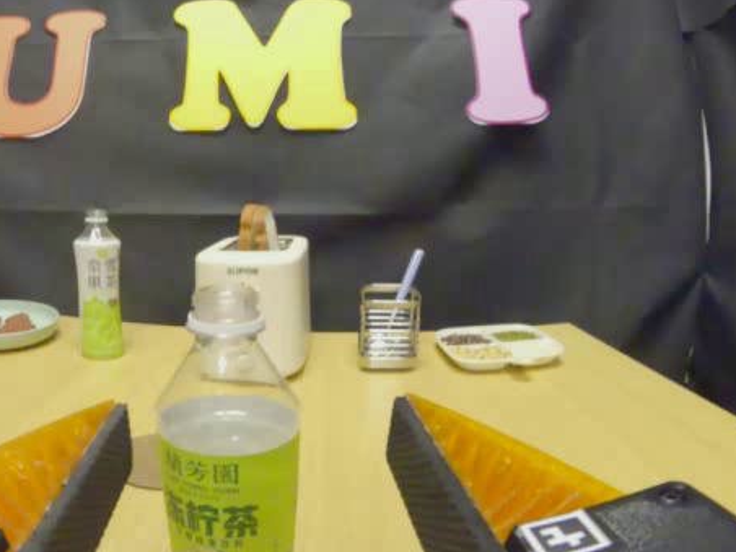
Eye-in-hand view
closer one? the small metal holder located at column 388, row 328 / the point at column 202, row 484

The point at column 202, row 484, by the look of it.

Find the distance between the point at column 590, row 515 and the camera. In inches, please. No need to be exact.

3 in, roughly.

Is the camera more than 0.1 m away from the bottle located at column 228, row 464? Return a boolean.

true

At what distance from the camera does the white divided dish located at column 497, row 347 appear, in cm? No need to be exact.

The camera is 67 cm from the white divided dish located at column 497, row 347.

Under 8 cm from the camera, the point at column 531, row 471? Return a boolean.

false

